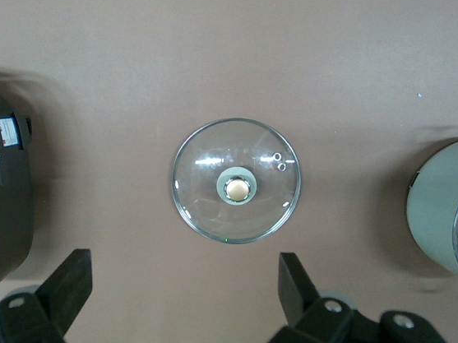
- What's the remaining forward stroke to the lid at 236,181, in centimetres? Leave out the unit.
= 38
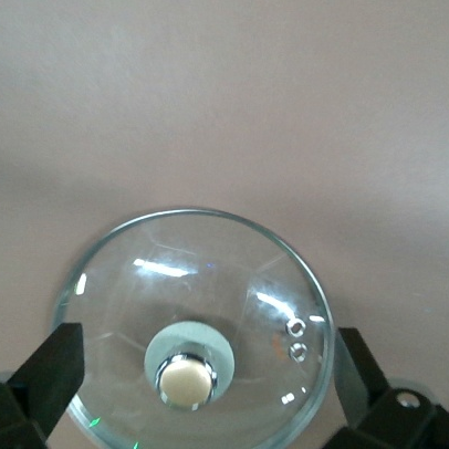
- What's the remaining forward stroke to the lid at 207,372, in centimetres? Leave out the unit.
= 14
